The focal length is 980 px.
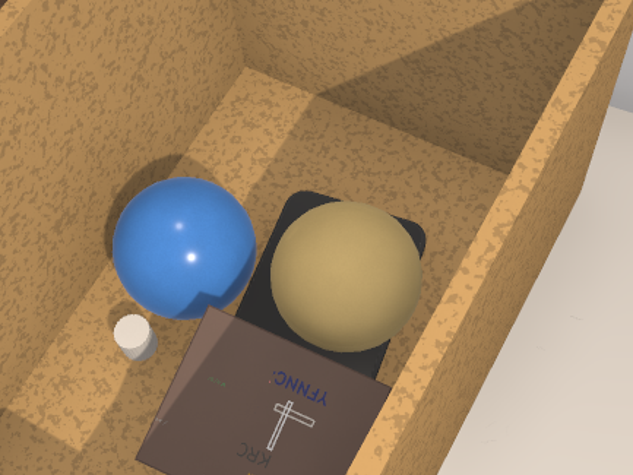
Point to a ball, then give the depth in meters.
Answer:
(183, 247), 0.421 meters

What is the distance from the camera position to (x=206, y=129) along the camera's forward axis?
0.524m

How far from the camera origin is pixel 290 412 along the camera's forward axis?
1.309ft

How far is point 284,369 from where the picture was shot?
403 millimetres

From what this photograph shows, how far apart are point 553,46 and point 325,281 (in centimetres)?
13.2

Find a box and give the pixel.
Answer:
[262,423]

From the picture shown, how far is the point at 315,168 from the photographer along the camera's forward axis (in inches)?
19.96

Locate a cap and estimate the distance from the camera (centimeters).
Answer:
(135, 338), 45.3 centimeters

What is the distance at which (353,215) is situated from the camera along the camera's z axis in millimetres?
412

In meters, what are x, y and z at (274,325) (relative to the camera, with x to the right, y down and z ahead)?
(-0.020, 0.041, 0.460)

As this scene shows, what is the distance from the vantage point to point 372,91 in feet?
1.625

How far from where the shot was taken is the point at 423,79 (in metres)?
0.463

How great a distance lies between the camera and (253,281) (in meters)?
0.471

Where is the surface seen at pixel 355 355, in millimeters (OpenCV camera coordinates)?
(18, 55, 450)
